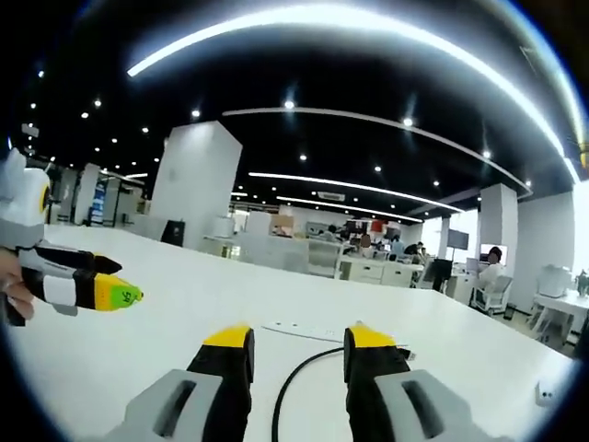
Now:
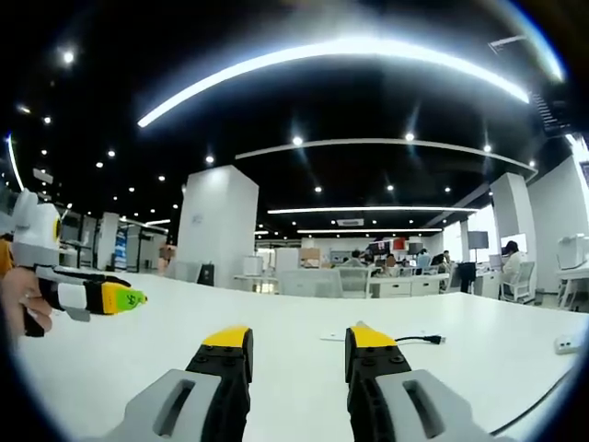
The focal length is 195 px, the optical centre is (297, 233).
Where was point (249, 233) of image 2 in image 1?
[226, 193]
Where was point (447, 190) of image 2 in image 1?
[436, 184]
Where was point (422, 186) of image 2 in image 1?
[411, 174]
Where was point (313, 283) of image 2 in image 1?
[282, 252]
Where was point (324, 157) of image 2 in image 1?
[314, 126]
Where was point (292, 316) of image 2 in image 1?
[242, 290]
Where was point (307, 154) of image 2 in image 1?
[298, 119]
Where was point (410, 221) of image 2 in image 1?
[392, 206]
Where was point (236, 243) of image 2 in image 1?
[212, 203]
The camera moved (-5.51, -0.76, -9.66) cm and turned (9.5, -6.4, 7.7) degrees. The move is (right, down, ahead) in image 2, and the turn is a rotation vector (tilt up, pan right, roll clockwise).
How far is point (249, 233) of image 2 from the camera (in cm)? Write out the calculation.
In image 1: (226, 193)
Lens distortion: small
Corrected for the turn = (226, 193) rotated by (-9.5, 6.4, -7.7) degrees = (248, 234)
Parallax in x = 248 - 249 = -1 px, too small to triangulate
Estimated depth ≈ 349.6 cm
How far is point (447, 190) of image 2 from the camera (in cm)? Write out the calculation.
In image 1: (436, 184)
Lens distortion: too large to triangulate
Estimated depth ≈ 379.1 cm
